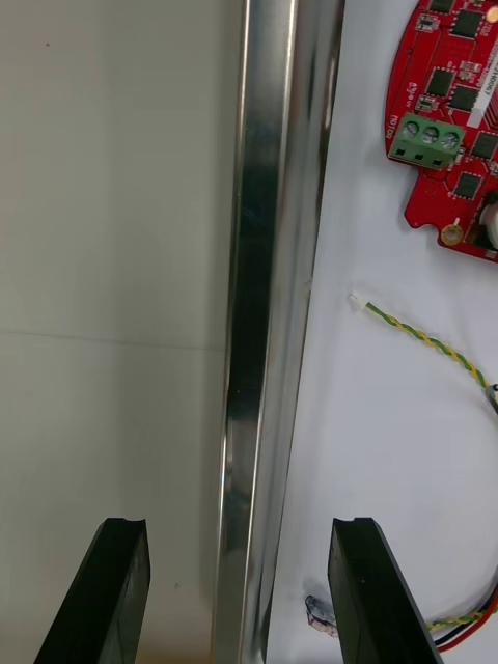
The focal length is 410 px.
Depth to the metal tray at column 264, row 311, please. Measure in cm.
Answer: About 10.6 cm.
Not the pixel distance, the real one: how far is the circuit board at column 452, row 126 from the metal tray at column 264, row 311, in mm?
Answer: About 67 mm.
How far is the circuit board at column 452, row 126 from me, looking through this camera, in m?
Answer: About 0.102 m.
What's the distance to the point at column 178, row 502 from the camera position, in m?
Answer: About 0.172 m.
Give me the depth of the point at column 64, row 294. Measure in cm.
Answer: About 14.5 cm.
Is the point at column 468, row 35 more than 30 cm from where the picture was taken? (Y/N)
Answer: N.
